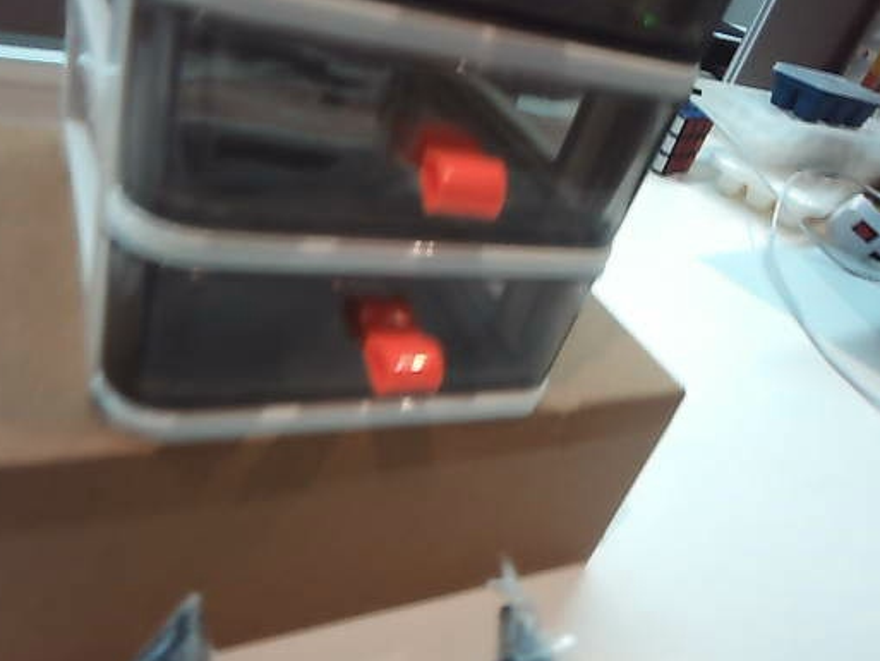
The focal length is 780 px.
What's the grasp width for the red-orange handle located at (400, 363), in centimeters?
around 2.0 centimeters

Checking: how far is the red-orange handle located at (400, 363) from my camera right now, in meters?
around 0.191 meters

